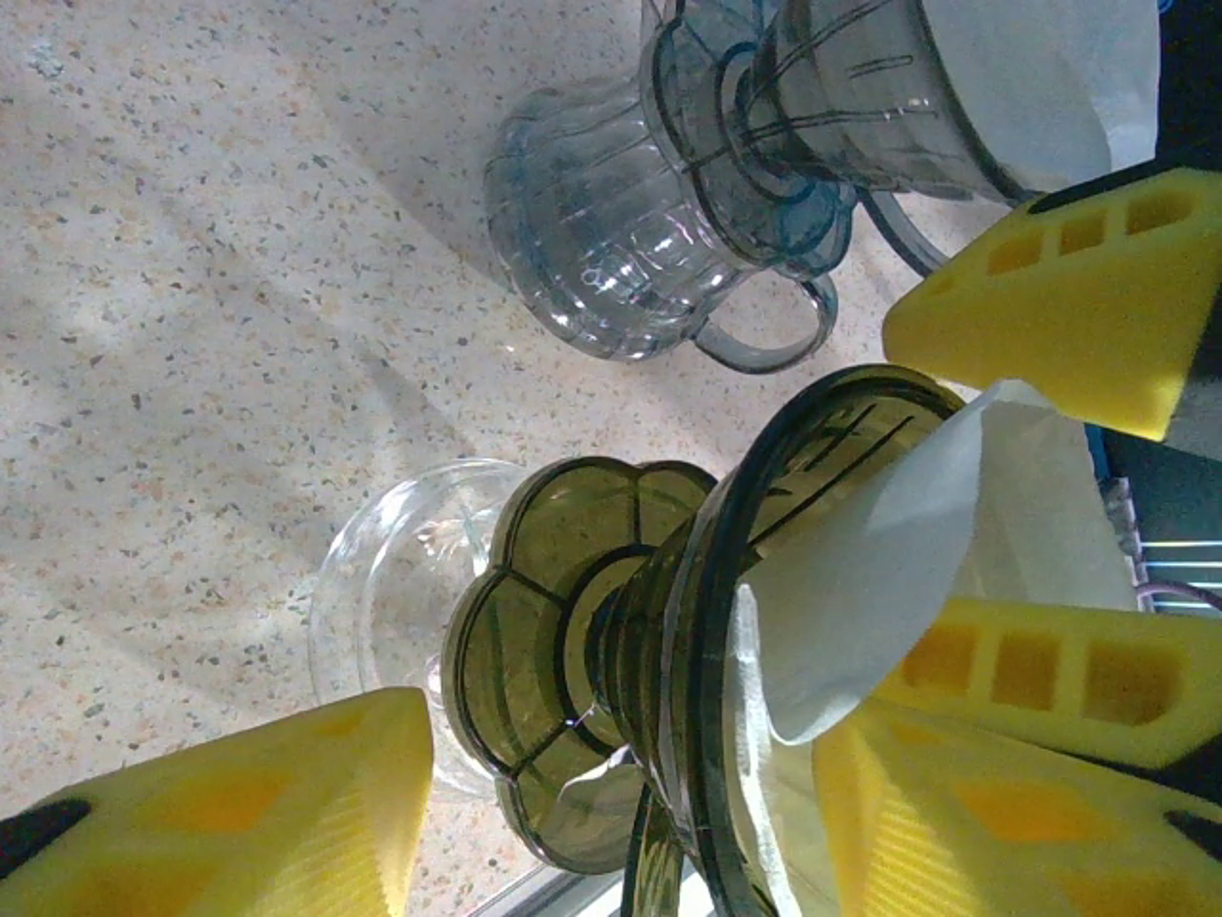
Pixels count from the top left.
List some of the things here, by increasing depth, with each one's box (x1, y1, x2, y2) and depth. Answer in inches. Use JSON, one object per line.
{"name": "white paper coffee filter", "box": [726, 382, 1136, 915], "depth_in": 3.4}
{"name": "white paper coffee filter", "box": [922, 0, 1161, 191], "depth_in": 6.1}
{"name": "clear glass mug", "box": [485, 67, 855, 373], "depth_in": 9.5}
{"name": "clear glass cup", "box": [309, 458, 527, 799], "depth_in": 9.5}

